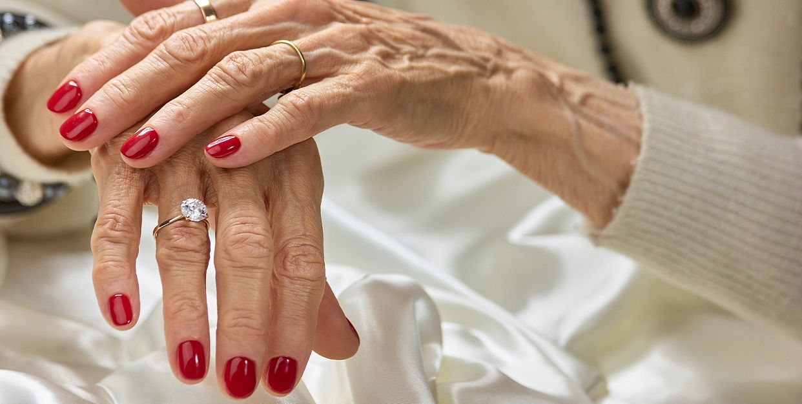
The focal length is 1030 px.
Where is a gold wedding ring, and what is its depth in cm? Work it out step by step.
Pixel: (301, 63)
Edges: (289, 40), (300, 88)
Apparent span = √((300 - 289)² + (88 - 40)²) = 49 px
Real span ≈ 1.7 cm
Distance = focal length × real span / apparent span = 1030 × 1.7 / 49 = 35.7 cm
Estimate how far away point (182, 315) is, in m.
0.314
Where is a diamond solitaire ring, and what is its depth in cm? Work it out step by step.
Pixel: (187, 214)
Edges: (153, 229), (205, 206)
Apparent span = √((205 - 153)² + (229 - 206)²) = 57 px
Real span ≈ 1.9 cm
Distance = focal length × real span / apparent span = 1030 × 1.9 / 57 = 34.3 cm
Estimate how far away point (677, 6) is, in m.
0.543
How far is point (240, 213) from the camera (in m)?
0.336
